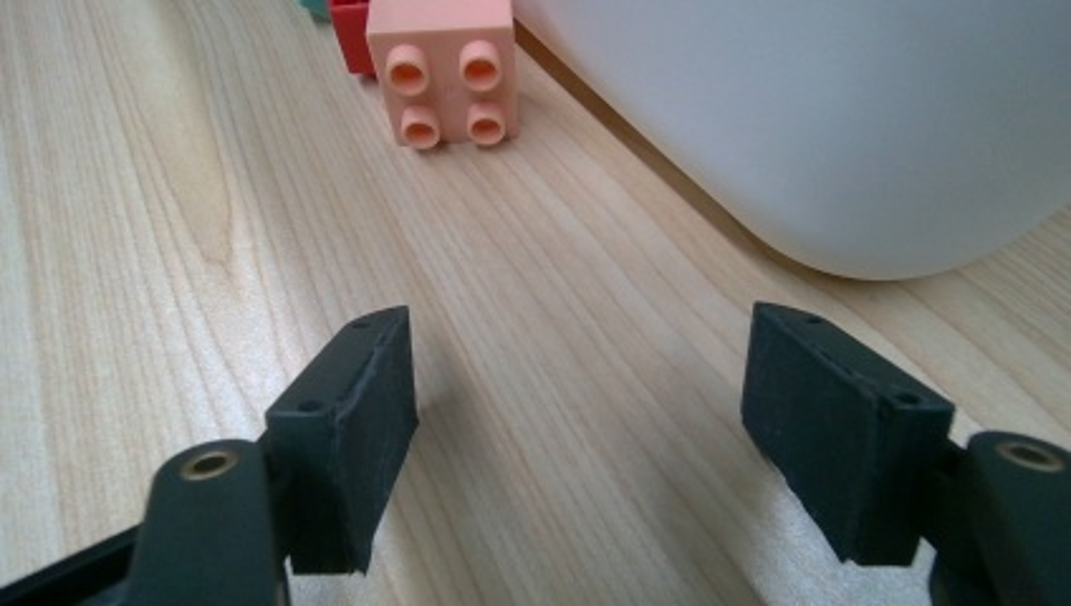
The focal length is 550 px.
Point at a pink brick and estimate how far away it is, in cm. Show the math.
Location: (440, 44)
Edge pixels: (377, 74), (514, 74)
Size in the image = 514 - 377 = 137 px
Physical size ~ 3.1 cm
Depth = focal length * physical size / size in the image = 550 * 3.1 / 137 = 12.4 cm
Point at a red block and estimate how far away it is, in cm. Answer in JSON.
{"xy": [352, 31], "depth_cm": 13.9}
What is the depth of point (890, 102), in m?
0.081
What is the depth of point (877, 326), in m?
0.116
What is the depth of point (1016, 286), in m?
0.121
